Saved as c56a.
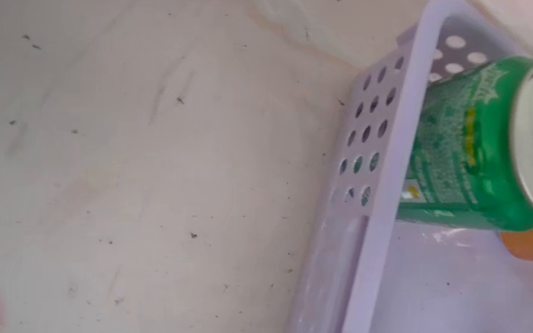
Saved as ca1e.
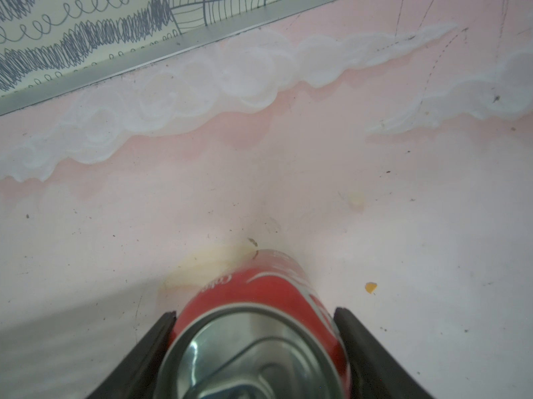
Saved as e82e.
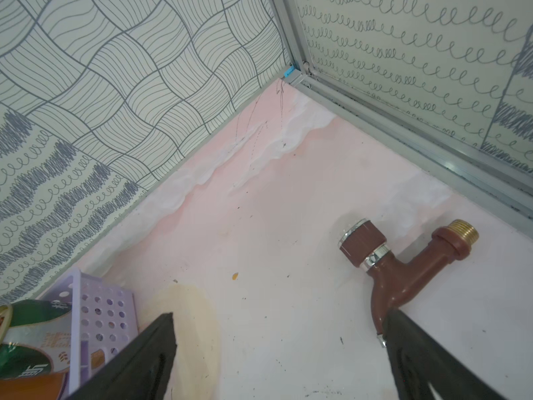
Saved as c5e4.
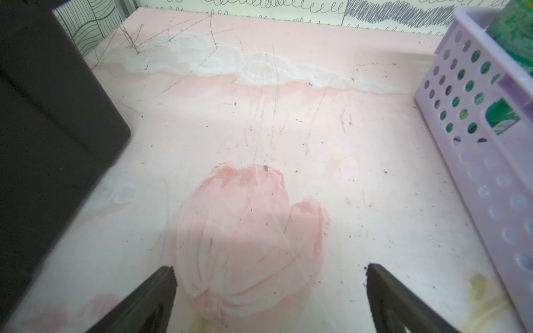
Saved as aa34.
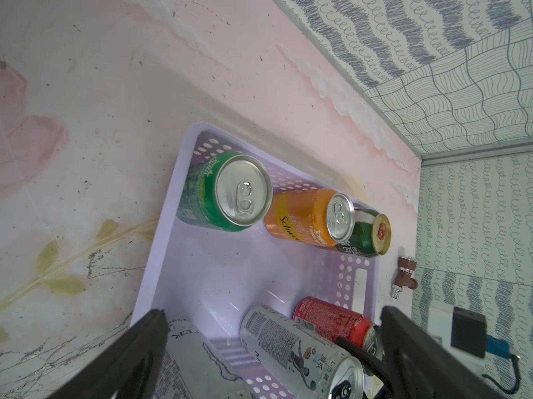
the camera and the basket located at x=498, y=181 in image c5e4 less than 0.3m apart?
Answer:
Yes
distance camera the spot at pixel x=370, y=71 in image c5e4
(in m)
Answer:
I'd say 0.260m.
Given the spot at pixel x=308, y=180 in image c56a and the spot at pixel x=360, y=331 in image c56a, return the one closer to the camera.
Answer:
The closer one is the spot at pixel x=360, y=331 in image c56a.
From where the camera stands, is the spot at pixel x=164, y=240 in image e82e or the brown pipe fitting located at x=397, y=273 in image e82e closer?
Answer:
The brown pipe fitting located at x=397, y=273 in image e82e is nearer.
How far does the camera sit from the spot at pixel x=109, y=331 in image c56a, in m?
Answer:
Looks like 0.188m.
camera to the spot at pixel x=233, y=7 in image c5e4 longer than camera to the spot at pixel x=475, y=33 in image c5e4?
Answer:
Yes
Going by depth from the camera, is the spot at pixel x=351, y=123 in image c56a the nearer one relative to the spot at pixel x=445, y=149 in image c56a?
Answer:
No
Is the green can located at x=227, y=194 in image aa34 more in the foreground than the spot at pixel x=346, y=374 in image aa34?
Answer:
Yes
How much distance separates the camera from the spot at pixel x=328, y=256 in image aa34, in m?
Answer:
Its depth is about 0.416m.
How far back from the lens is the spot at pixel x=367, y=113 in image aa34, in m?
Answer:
Depth: 0.524m.
